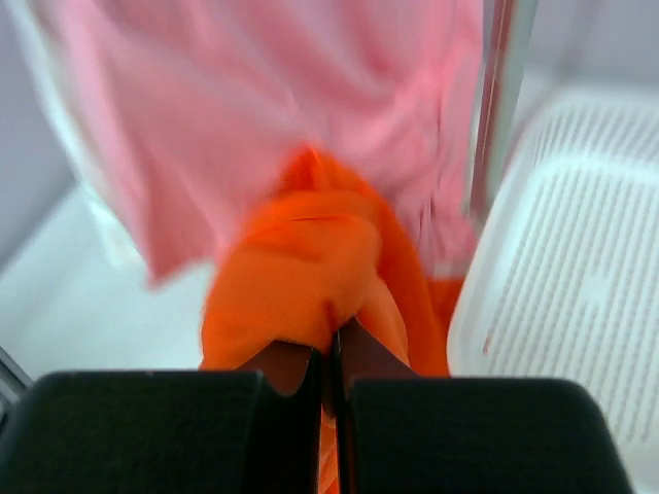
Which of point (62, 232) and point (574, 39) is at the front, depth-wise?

point (574, 39)

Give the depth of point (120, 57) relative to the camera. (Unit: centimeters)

22.5

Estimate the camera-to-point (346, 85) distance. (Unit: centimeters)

38.9

